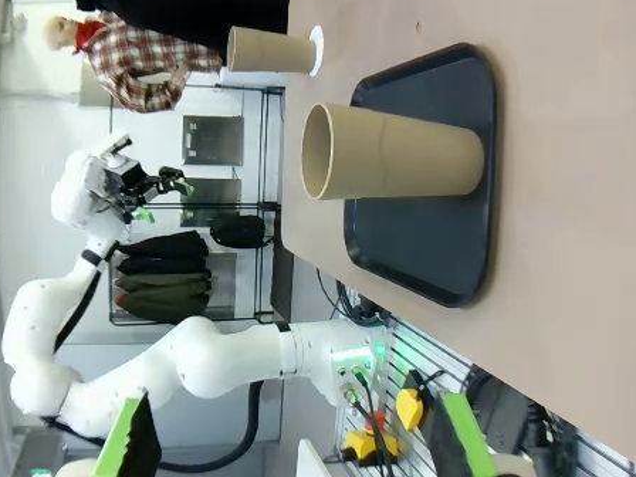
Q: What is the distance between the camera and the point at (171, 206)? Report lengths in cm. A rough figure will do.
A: about 407 cm
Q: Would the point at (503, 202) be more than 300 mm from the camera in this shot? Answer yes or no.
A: yes
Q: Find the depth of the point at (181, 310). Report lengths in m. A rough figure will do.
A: about 3.88 m
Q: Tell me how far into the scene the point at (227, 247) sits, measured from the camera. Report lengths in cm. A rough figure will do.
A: about 428 cm
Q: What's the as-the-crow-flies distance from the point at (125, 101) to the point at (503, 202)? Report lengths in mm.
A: about 2144 mm
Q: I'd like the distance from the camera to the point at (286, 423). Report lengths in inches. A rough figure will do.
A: about 169 in
